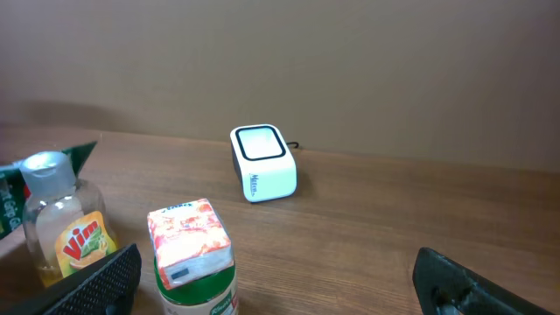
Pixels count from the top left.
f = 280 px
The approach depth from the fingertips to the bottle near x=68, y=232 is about 0.110m.
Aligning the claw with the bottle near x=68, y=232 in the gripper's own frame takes 0.171m left and 0.080m down.
